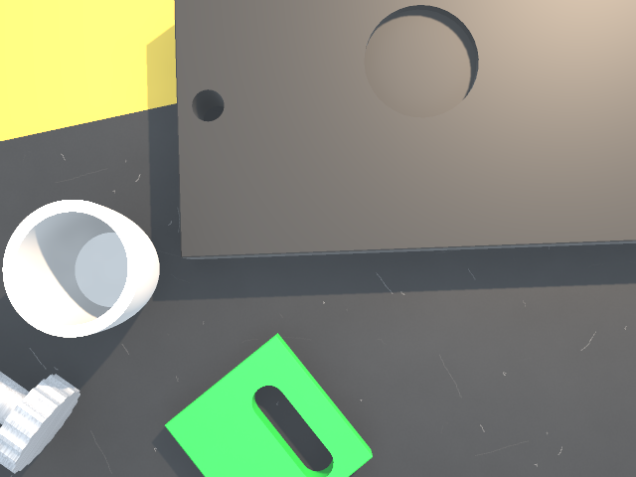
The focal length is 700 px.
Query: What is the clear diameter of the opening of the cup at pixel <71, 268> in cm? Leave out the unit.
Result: 4.0
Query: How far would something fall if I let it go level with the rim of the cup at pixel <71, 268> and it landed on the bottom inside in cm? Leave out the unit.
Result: 4.8
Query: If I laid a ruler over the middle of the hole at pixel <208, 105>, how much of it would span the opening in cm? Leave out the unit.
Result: 1.3
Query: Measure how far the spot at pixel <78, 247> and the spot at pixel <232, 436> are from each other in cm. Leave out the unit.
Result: 10.1
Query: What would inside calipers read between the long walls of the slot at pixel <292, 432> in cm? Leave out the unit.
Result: 1.4
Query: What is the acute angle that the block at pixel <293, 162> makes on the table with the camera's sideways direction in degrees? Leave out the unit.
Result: 2
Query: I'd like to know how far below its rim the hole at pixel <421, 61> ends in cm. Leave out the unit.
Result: 0.5
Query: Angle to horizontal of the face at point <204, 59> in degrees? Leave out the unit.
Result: 0
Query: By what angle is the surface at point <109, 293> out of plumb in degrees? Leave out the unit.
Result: 90
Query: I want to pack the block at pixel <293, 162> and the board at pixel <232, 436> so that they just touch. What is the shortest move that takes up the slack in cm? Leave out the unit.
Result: 3.3
